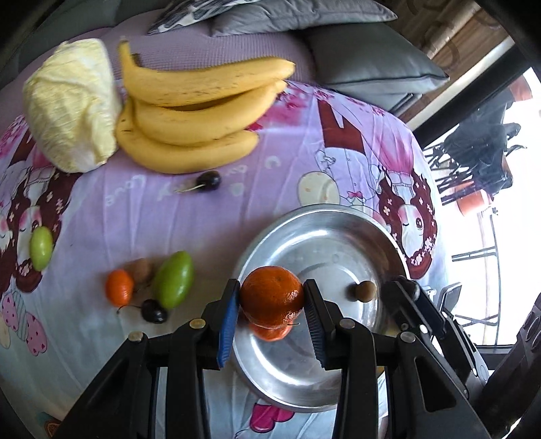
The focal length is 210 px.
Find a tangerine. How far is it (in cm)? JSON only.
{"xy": [271, 296], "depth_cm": 10.3}
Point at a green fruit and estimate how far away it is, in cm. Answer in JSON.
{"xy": [173, 279], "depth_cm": 16.2}
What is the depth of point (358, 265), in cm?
24.0
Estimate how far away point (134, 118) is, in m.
0.15
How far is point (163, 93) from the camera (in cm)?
13.5
